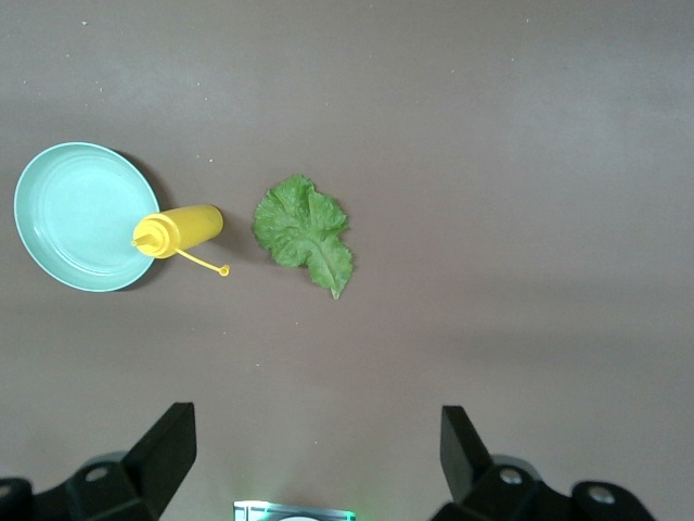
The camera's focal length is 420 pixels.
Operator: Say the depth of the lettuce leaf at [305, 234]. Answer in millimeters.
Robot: Relative to the camera, the lettuce leaf at [305, 234] sits at a depth of 554 mm.
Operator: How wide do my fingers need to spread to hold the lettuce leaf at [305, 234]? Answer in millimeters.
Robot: The width across the lettuce leaf at [305, 234] works out to 106 mm.
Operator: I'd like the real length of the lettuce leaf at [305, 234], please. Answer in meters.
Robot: The estimated length of the lettuce leaf at [305, 234] is 0.154 m.
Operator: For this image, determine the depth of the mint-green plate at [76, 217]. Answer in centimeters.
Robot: The mint-green plate at [76, 217] lies at roughly 57.3 cm from the camera.
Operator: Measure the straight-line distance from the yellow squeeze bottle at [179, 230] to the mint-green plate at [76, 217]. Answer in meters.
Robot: Taking depth into account, the yellow squeeze bottle at [179, 230] and the mint-green plate at [76, 217] are 0.233 m apart.
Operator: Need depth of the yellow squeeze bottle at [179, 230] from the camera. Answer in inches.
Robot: The camera is separated from the yellow squeeze bottle at [179, 230] by 17.6 in.
